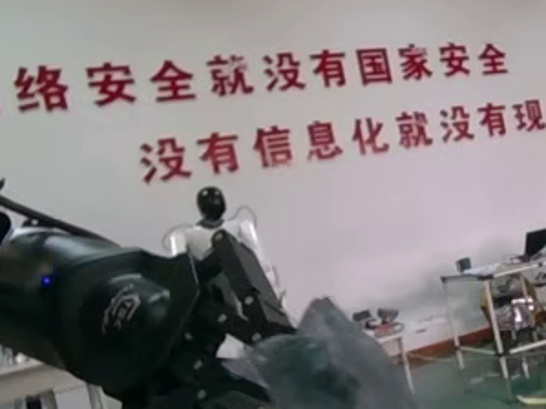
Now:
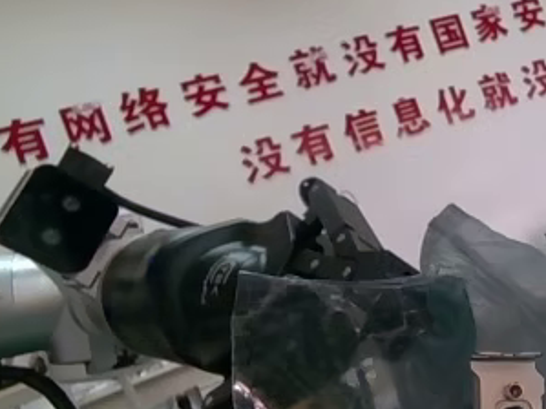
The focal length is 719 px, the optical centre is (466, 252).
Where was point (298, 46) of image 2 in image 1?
[218, 52]
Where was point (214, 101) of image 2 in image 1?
[120, 92]
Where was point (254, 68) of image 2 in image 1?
[168, 66]
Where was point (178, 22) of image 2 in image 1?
[94, 6]
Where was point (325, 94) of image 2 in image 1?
[240, 104]
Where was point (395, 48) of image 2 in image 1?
[318, 71]
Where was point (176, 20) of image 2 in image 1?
[92, 4]
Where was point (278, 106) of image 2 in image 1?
[188, 109]
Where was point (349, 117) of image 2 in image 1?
[261, 132]
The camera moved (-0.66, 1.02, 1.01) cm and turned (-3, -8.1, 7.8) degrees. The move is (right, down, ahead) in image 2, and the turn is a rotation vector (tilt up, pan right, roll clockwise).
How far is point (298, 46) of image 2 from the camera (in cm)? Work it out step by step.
Same point in image 1: (218, 52)
Lens distortion: small
Without the rotation = (218, 52) rotated by (3, 8.1, -7.8) degrees = (298, 48)
Disparity in y = 48 − 46 = 2 px, too small to triangulate
Estimated depth ≈ 496.9 cm
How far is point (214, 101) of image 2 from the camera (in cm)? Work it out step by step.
Same point in image 1: (120, 92)
Lens distortion: small
Without the rotation = (120, 92) rotated by (3, 8.1, -7.8) degrees = (215, 102)
Disparity in x = 215 − 214 = 1 px, too small to triangulate
Estimated depth ≈ 477.8 cm
